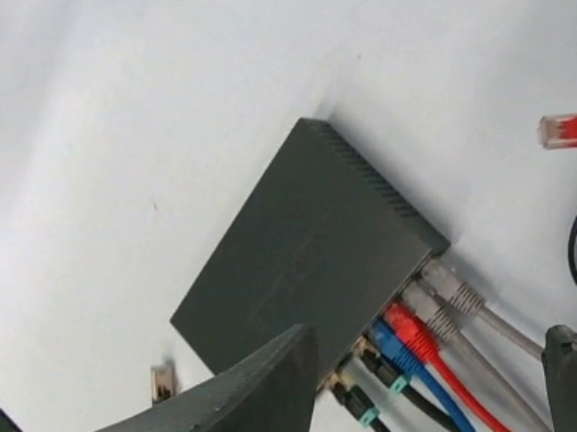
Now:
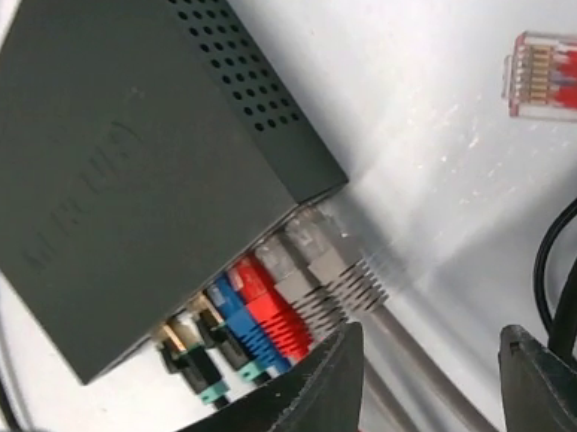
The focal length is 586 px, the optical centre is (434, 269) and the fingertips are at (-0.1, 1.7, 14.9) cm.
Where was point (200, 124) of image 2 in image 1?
[370, 221]
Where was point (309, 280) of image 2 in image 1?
[437, 302]
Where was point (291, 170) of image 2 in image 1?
[423, 235]
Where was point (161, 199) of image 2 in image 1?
[341, 275]
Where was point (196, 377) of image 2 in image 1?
[357, 405]
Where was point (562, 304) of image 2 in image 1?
out of view
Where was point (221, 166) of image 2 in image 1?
[383, 242]
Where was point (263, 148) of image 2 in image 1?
[407, 225]
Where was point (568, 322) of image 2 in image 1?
out of view
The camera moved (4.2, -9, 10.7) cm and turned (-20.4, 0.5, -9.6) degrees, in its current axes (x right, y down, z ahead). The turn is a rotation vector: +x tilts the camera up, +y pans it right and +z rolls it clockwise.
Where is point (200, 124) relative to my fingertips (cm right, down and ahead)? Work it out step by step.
In image 1: (370, 221)
Lens distortion: small
Corrected for the turn = (370, 221) rotated by (20.4, -0.5, 9.6) degrees = (387, -17)
Parallax in x = 387 − 200 = 187 px
Pixels from centre = 387 − 434 = -47 px
Depth = (focal length × move right − pixels from centre × move ahead) ÷ parallax = (586 × 4.2 − (-47) × 10.7) ÷ 187 = (2461.2 − (-502.9)) ÷ 187 = 2964.1 ÷ 187 = 15.9 cm
Right of the camera = (x − centre x) × depth ÷ focal length = (200 − 434) × 15.9 ÷ 586 = -6.3 cm
Down from the camera = (y − centre y) × depth ÷ focal length = (124 − 269) × 15.9 ÷ 586 = -3.9 cm
From the fingertips = (right, down, depth) − fingertips = (-6.3, -3.9, 15.9) − (-0.1, 1.7, 14.9) = (-6.2, -5.6, 1.0) cm
Is that point where the fingertips would close? no
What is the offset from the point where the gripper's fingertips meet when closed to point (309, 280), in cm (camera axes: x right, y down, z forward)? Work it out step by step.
In image 1: (437, 302)
Lens distortion: small
Corrected for the turn = (437, 302) rotated by (20.4, -0.5, 9.6) degrees = (444, 88)
Parallax in y = 88 − 280 = -192 px
Pixels from centre = 88 − 269 = -181 px
Depth = (focal length × move down − pixels from centre × move ahead) ÷ parallax = (586 × (-9) − (-181) × 10.7) ÷ (-192) = (-5274 − (-1936.7)) ÷ (-192) = -3337.3 ÷ (-192) = 17.4 cm
Right of the camera = (x − centre x) × depth ÷ focal length = (309 − 434) × 17.4 ÷ 586 = -3.7 cm
Down from the camera = (y − centre y) × depth ÷ focal length = (280 − 269) × 17.4 ÷ 586 = 0.3 cm
From the fingertips = (right, down, depth) − fingertips = (-3.7, 0.3, 17.4) − (-0.1, 1.7, 14.9) = (-3.6, -1.4, 2.5) cm
Is that point where the fingertips would close? no
